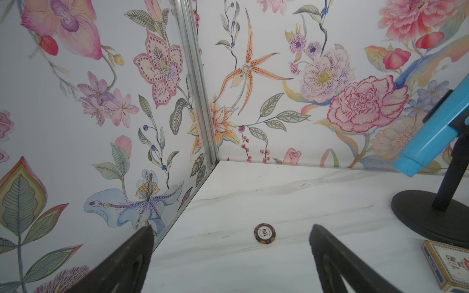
Which is safer from a crop that removes the bottom part of the photo, the blue microphone at (425, 151) or the poker chip at (264, 231)? -> The blue microphone.
If the blue microphone at (425, 151) were slid straight toward the poker chip at (264, 231), would it move left or right across the image? -> Left.
If you cut the picture in two and binned the half without the blue microphone at (425, 151), which half, right or left, did you bin? -> Left.
Which is nearer to bumping into the bottom border of the picture: the blue microphone at (425, 151) or the poker chip at (264, 231)? -> The poker chip.
